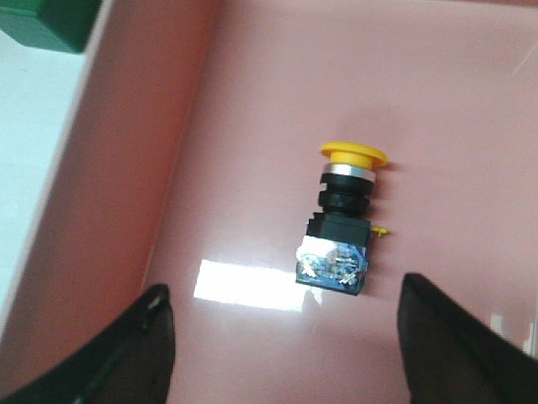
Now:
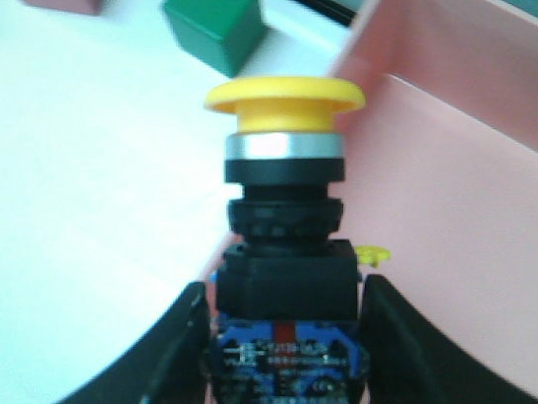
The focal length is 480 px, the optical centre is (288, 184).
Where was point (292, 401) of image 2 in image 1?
moved
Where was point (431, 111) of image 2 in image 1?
[286, 3]
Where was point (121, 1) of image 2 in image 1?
out of view
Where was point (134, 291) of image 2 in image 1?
hidden
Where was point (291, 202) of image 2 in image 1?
moved
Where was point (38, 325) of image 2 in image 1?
out of view
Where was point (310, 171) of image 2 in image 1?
moved
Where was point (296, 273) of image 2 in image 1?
moved
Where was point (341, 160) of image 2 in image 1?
moved
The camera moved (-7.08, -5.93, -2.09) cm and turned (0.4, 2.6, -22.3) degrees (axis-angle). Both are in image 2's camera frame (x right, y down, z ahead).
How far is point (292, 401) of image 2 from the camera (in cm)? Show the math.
Same point in image 1: it moved, so can't triangulate
Depth ≈ 9.1 cm
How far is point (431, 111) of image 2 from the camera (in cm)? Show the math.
Same point in image 1: (286, 3)
Lens distortion: small
Without the rotation = (286, 3) rotated by (-0.4, -2.6, 22.3) degrees = (333, 16)
Shift in x = 333 - 431 = -98 px
Pixels from centre = 333 - 288 = 45 px
Depth = (focal length × move right - pixels from centre × move ahead) / shift = (480 × (-7.08) - 45 × (-2.09)) / (-98) = (-3398.4 - (-94.05)) / (-98) = -3304.35 / (-98) = 33.7 cm
